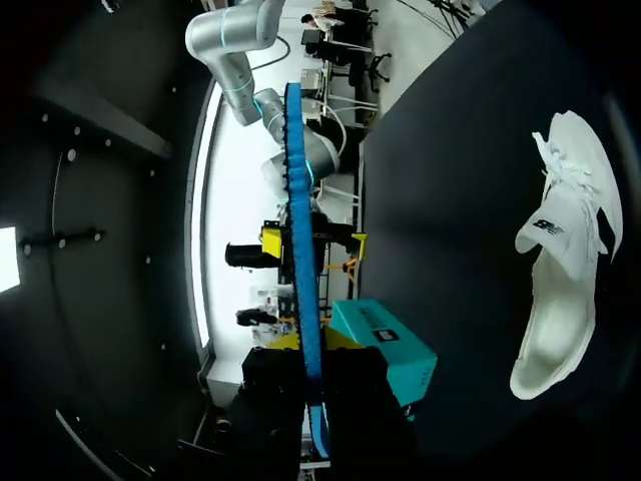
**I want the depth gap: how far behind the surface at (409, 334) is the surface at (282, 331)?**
Approximately 2.85 m

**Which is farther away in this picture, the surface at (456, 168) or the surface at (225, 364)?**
The surface at (225, 364)

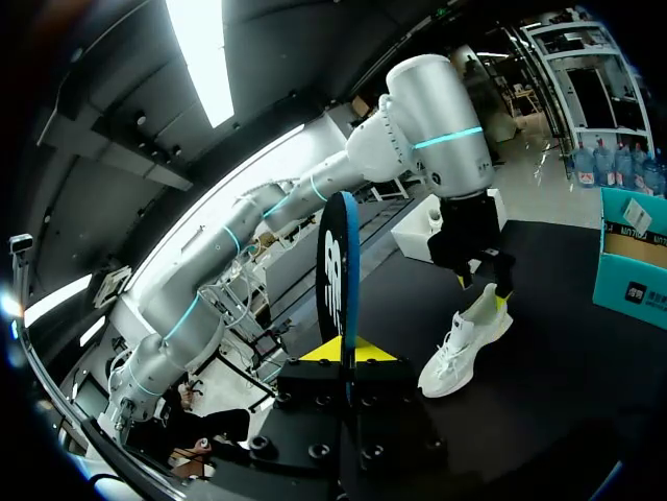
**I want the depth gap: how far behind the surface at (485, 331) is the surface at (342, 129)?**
Approximately 4.16 m

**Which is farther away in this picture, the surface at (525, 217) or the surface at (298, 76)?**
The surface at (298, 76)

